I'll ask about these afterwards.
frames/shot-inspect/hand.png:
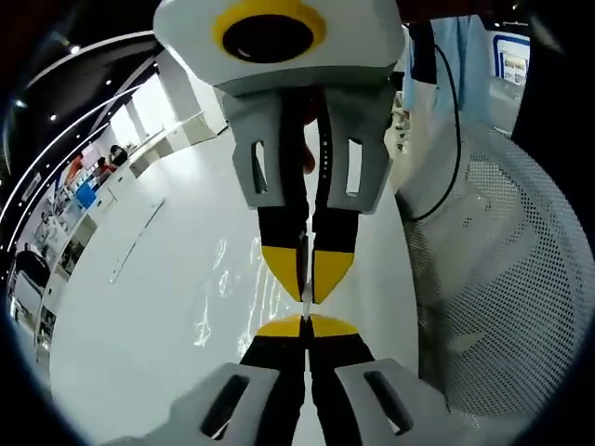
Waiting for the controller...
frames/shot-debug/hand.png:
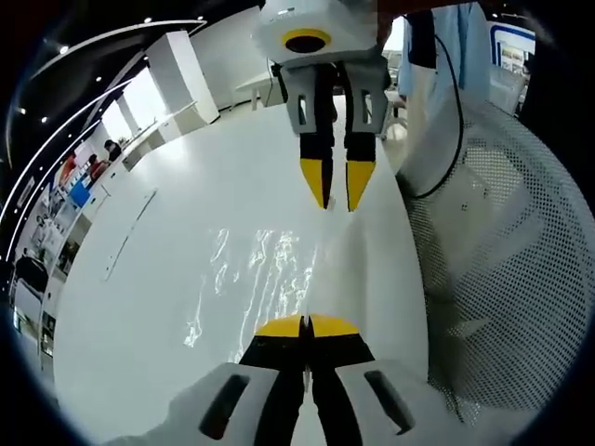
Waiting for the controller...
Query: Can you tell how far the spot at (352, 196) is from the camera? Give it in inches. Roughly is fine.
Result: 7 in
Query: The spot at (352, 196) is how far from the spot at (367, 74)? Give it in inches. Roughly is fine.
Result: 4 in
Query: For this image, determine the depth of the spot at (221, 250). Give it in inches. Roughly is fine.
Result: 10 in
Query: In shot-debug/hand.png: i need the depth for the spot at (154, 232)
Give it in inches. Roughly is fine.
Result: 13 in
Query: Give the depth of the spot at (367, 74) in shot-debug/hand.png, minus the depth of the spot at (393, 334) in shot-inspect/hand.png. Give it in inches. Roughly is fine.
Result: -2 in
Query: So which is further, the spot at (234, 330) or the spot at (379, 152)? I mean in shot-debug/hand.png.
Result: the spot at (379, 152)
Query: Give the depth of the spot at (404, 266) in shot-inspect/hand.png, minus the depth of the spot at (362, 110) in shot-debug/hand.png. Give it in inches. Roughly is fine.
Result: 3 in
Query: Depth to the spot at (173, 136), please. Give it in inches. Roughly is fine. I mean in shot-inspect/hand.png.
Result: 100 in
